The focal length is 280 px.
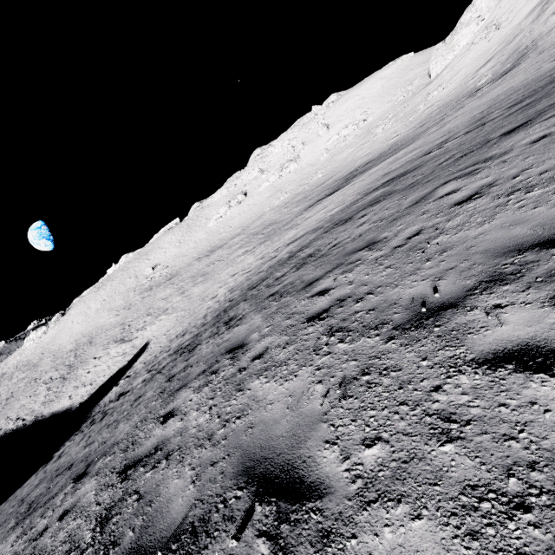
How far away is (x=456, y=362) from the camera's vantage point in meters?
2.61

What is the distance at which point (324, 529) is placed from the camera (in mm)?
2012

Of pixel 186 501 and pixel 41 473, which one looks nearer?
pixel 186 501

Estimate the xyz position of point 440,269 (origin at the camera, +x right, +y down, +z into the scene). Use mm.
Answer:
(2458, -125, 4195)

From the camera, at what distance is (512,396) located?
210 centimetres

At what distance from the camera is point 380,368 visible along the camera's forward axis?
308 centimetres

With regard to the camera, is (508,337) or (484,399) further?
(508,337)

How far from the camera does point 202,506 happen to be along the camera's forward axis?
2.85 meters

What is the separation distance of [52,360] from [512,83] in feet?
245

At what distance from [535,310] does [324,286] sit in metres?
4.08

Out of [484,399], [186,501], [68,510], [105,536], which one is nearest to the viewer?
[484,399]

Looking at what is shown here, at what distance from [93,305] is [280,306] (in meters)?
74.7

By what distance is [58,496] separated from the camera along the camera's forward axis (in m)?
5.73

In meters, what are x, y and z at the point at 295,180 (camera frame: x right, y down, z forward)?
(3.82, -20.76, 59.59)

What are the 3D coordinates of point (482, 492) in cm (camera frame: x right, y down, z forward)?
(126, 132, 171)

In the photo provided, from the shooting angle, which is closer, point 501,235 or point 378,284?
point 501,235

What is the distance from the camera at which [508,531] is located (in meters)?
1.51

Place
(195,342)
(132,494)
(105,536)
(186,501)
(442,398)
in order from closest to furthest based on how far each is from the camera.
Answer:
(442,398), (186,501), (105,536), (132,494), (195,342)

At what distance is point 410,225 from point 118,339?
141 ft

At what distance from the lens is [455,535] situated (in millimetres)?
1605

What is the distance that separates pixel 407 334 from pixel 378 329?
46 cm

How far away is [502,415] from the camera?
202 cm

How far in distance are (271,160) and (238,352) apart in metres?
77.7
